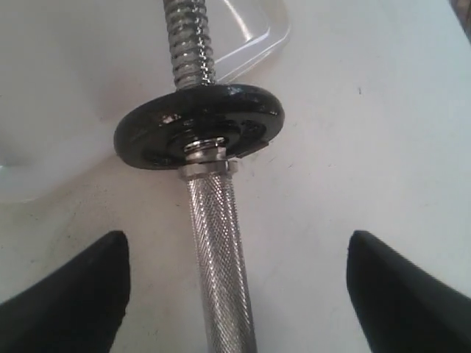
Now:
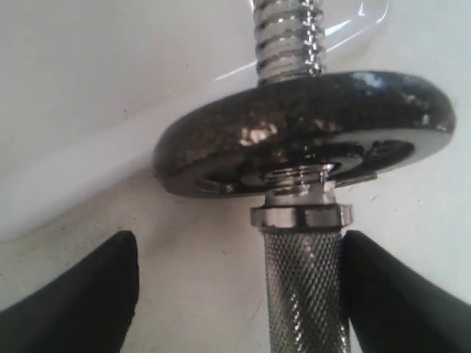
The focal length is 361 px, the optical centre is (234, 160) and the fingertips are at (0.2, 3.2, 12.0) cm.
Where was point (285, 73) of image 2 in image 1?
[190, 85]
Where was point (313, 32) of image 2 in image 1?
[206, 61]
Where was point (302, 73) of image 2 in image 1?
[200, 85]
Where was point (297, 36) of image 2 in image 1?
[195, 63]
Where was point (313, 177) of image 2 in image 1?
[211, 145]
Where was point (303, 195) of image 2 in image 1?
[207, 156]
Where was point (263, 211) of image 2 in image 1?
[182, 167]
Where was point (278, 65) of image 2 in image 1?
[186, 81]
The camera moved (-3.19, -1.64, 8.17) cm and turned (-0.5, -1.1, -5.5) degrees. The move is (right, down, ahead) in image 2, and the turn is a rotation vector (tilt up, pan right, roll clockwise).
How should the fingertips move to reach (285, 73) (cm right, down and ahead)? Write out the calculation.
Same point in image 1: (190, 85)
Lens distortion: small
Corrected for the turn = (190, 85) rotated by (0.5, 1.1, 5.5) degrees = (204, 78)
Shift in x = 204 − 285 = -81 px
Pixels from centre = 204 − 234 = -30 px
Depth = (focal length × move right − pixels from centre × move ahead) / shift = (361 × (-3.19) − (-30) × 8.17) / (-81) = (-1151.59 − (-245.1)) / (-81) = -906.49 / (-81) = 11.2 cm
Right of the camera = (x − centre x) × depth / focal length = (285 − 234) × 11.2 / 361 = 1.6 cm
Down from the camera = (y − centre y) × depth / focal length = (73 − 160) × 11.2 / 361 = -2.7 cm
From the fingertips = (right, down, depth) − fingertips = (1.6, -2.7, 11.2) − (0.2, 3.2, 12.0) = (1.4, -5.9, -0.8) cm
Between the fingers? no
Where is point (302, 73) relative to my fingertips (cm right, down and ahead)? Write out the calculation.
Same point in image 1: (200, 85)
Lens distortion: small
Corrected for the turn = (200, 85) rotated by (0.5, 1.1, 5.5) degrees = (214, 79)
Shift in x = 214 − 302 = -88 px
Pixels from centre = 214 − 234 = -20 px
Depth = (focal length × move right − pixels from centre × move ahead) / shift = (361 × (-3.19) − (-20) × 8.17) / (-88) = (-1151.59 − (-163.4)) / (-88) = -988.19 / (-88) = 11.2 cm
Right of the camera = (x − centre x) × depth / focal length = (302 − 234) × 11.2 / 361 = 2.1 cm
Down from the camera = (y − centre y) × depth / focal length = (73 − 160) × 11.2 / 361 = -2.7 cm
From the fingertips = (right, down, depth) − fingertips = (2.1, -2.7, 11.2) − (0.2, 3.2, 12.0) = (1.9, -5.9, -0.8) cm
Between the fingers? no
